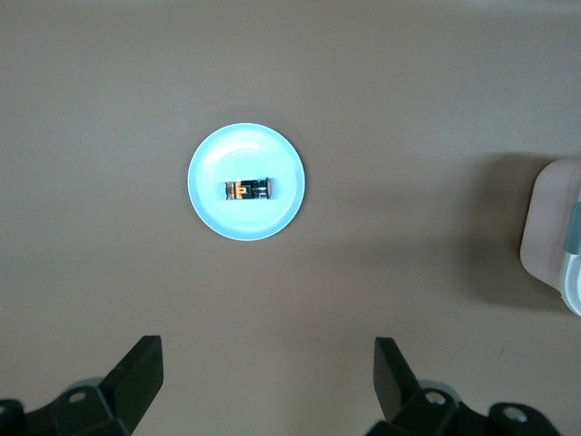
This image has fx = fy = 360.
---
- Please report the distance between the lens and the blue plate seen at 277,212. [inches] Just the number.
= 23.2
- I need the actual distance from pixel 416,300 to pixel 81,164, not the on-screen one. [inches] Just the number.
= 23.8
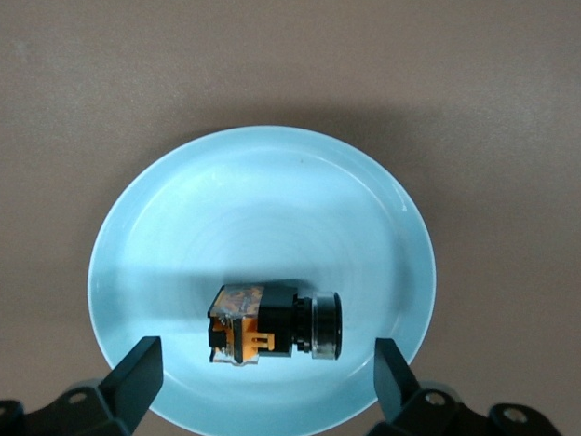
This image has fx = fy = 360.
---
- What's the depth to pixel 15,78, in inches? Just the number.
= 6.8
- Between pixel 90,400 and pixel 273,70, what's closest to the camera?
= pixel 90,400
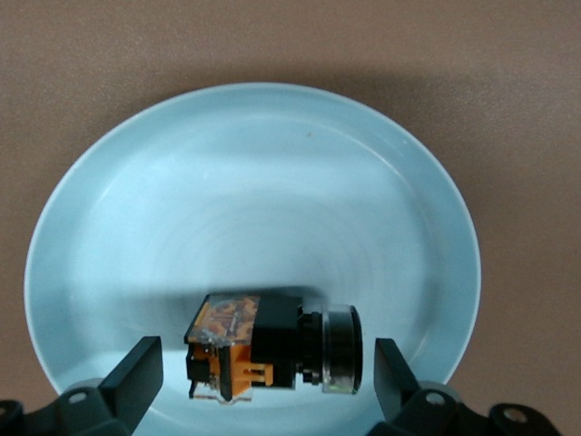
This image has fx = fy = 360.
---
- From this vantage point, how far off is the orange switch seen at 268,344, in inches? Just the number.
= 5.3
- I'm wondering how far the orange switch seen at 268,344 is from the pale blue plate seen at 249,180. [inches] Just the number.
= 2.5
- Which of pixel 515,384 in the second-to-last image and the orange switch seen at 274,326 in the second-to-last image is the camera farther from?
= pixel 515,384 in the second-to-last image
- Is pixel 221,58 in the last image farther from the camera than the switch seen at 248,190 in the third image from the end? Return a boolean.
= False
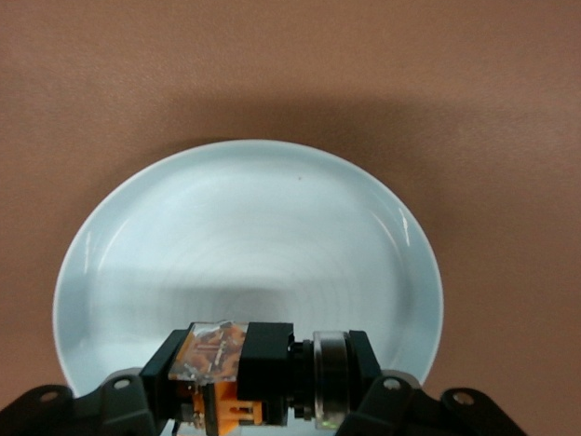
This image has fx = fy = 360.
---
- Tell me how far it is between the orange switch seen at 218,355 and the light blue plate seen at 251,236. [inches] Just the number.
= 2.4
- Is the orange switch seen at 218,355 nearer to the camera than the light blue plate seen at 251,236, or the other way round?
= orange switch
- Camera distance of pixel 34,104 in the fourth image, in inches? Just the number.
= 6.2
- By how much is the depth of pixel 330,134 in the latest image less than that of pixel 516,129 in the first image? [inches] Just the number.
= 15.8
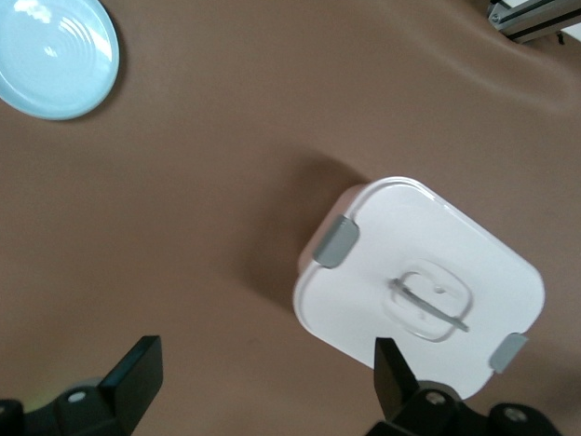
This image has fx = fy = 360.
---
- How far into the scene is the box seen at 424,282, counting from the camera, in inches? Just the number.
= 18.6
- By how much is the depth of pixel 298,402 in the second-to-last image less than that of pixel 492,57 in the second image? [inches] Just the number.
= 2.7
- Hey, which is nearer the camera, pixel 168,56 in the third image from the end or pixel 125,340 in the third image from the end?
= pixel 168,56 in the third image from the end
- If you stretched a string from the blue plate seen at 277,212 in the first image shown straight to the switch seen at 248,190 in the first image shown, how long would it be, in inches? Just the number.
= 2.7
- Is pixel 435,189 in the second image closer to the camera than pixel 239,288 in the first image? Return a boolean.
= True
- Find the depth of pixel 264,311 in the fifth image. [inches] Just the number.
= 24.3
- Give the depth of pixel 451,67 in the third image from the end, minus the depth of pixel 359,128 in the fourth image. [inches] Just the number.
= -1.0
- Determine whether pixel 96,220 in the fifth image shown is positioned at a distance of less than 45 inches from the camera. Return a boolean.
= True
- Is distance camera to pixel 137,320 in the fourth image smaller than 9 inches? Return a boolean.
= True
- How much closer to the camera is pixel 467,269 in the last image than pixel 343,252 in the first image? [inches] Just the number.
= 5.1
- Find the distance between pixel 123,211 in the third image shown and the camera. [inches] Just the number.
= 5.7
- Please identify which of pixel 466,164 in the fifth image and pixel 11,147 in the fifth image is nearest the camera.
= pixel 11,147 in the fifth image
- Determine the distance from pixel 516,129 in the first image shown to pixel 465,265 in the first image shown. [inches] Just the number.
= 9.1
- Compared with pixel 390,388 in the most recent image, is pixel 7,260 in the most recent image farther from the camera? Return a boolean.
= True
